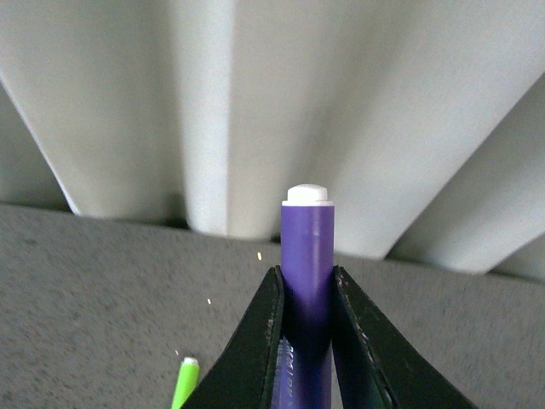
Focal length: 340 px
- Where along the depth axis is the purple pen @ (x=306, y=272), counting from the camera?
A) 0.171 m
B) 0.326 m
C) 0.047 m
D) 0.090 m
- D
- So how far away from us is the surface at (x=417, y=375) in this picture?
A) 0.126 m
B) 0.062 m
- B
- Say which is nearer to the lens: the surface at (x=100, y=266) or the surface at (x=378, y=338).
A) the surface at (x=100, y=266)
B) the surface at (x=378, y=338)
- B
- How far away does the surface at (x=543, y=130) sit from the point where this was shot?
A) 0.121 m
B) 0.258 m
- B
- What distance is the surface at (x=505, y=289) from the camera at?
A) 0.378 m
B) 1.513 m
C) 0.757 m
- A
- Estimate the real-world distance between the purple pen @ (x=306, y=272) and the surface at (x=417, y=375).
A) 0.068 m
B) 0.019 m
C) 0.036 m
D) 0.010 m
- C
